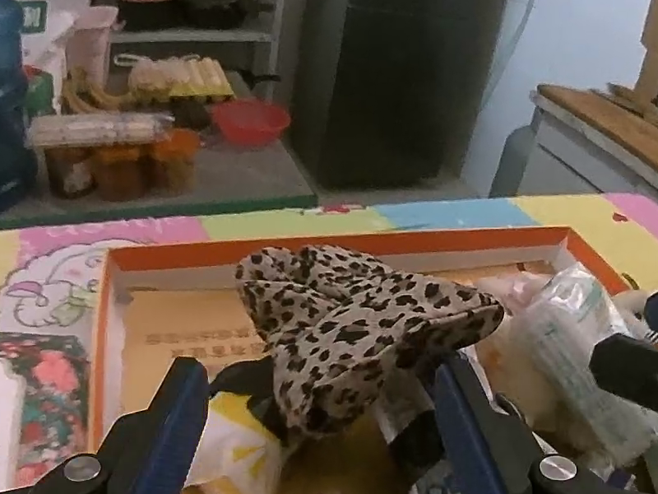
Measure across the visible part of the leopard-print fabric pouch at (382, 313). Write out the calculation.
Real span ≈ 7.4 cm
Opposite edges: (266, 351), (469, 286)
Span in the image = sqrt((469 - 266)^2 + (351 - 286)^2) = 213 px
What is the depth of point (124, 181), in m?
0.86
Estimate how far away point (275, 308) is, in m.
0.19
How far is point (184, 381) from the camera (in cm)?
10.7
